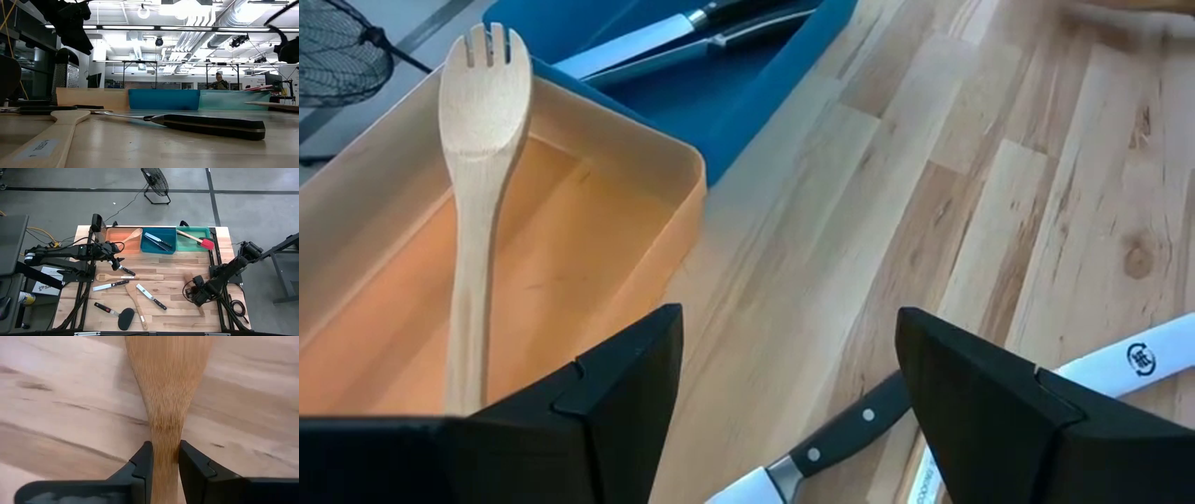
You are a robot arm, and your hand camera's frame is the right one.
**Please estimate the fingertips' distance from the wooden fork at 475,196.**
~22.5 cm.

